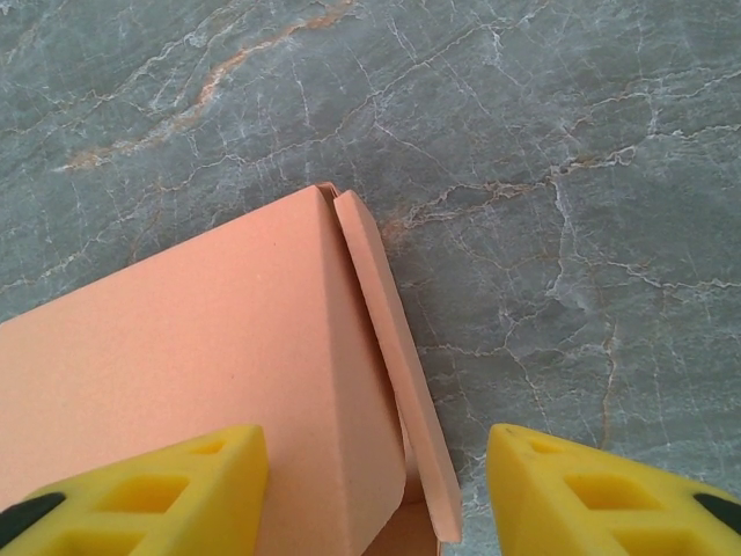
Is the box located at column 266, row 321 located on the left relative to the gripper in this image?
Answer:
Yes
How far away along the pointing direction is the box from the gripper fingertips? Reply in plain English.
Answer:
The approach-axis offset between the TCP and the box is 33 millimetres.
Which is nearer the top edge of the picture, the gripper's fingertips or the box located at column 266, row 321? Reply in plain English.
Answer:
The box located at column 266, row 321 is closer to the top edge than the gripper's fingertips.
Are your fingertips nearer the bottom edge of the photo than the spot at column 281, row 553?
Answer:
No.
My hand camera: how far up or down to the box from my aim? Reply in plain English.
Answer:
Aligning the fingers with the box, as seen in the wrist camera, takes a vertical move of 9 millimetres up.
